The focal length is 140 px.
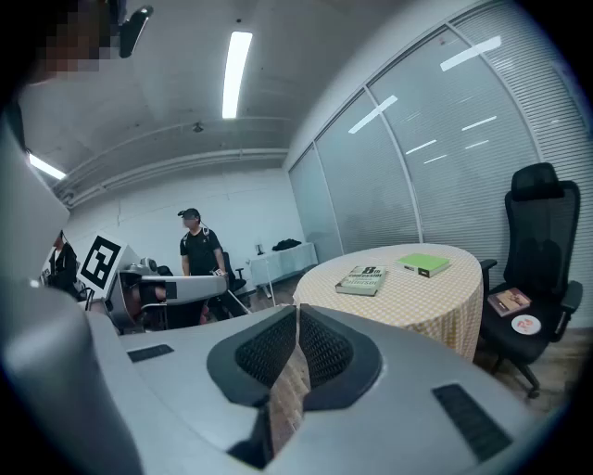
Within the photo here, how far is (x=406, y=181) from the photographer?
101.7cm

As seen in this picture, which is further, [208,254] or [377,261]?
[208,254]

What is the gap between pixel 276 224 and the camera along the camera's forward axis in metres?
2.917

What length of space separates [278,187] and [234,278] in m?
2.071

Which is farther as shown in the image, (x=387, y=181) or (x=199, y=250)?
(x=199, y=250)

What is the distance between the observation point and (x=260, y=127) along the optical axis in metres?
2.415

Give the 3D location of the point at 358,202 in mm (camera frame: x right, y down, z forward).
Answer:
(730, -402, 1568)

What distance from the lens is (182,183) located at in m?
2.302

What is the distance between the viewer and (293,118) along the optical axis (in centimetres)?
220.9

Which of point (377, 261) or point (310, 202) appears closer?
point (377, 261)

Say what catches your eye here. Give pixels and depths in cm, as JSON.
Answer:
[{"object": "standing person", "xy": [200, 256], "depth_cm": 146.1}]

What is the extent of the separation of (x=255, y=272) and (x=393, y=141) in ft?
7.996

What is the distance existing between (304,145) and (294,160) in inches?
17.28

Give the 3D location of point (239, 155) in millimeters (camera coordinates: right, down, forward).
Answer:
(-1074, -1520, 2311)

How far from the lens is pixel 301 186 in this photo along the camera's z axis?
102.24 inches

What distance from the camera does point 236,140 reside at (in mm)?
2484

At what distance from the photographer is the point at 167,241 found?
215.2cm

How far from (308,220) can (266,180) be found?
128.7 cm
